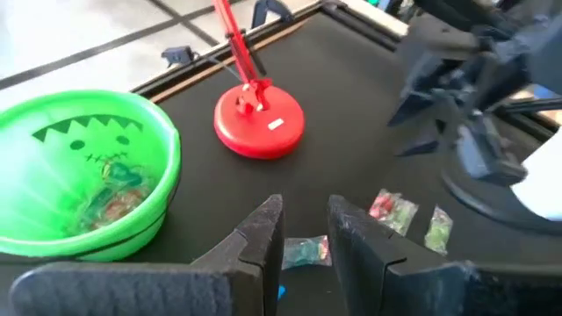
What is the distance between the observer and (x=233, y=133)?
42.8cm

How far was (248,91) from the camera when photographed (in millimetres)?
417

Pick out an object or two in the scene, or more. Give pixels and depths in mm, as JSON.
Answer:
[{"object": "green bowl", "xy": [83, 167], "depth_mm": 332}, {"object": "greenish candy", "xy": [302, 251], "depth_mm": 365}]

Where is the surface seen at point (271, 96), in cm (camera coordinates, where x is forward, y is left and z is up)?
(48.7, 1.9, 11.0)

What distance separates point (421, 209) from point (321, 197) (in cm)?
16.2

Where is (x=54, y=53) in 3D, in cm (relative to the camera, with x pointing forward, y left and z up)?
(167.0, 135.5, 63.7)

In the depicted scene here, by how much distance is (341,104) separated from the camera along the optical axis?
554 mm

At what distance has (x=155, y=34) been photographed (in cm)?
195.9

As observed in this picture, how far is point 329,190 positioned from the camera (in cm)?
43.3

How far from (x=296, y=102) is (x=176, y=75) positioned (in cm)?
21.2

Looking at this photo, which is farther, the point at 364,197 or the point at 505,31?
the point at 364,197

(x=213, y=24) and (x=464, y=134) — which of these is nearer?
(x=464, y=134)

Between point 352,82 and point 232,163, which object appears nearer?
point 232,163

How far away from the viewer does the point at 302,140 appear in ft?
1.578

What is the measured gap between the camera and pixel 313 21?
71.8 centimetres

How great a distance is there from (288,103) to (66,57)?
1.823 m

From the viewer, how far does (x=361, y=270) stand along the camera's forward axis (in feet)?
0.243

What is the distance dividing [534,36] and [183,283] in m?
0.262
